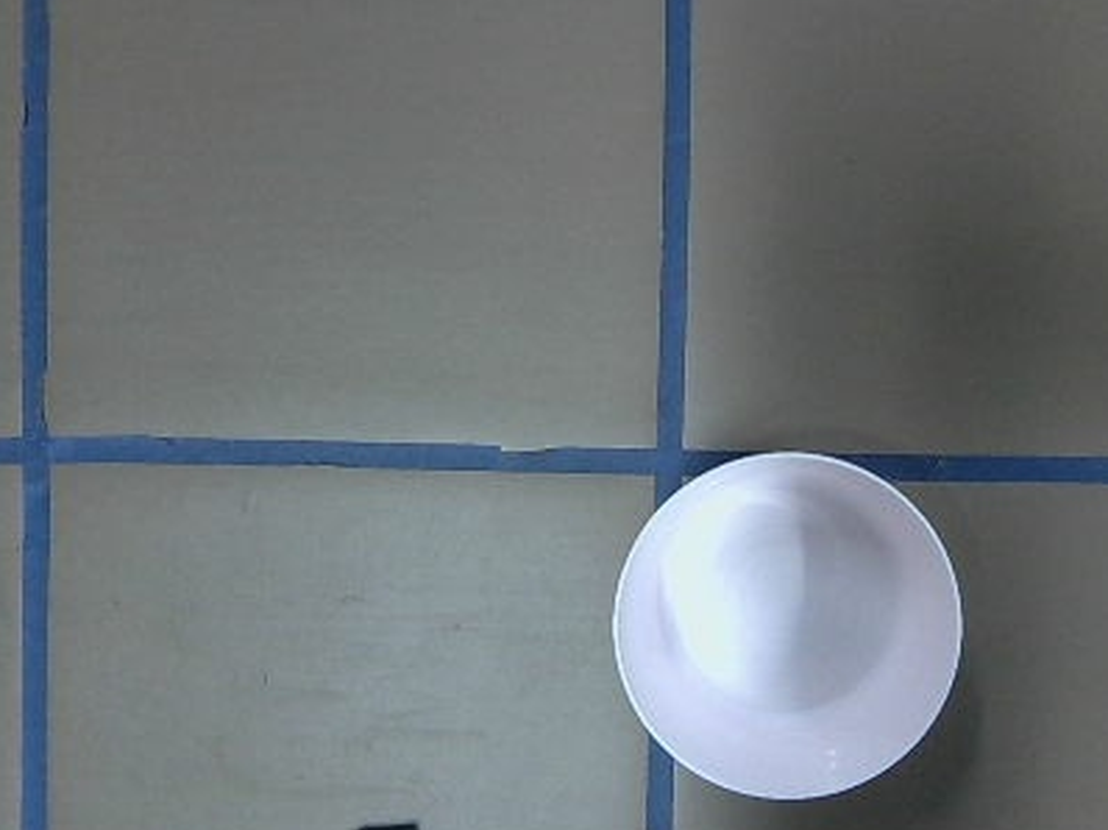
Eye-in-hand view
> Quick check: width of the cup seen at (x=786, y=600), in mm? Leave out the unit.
119
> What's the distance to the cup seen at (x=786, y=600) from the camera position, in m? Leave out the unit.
0.485
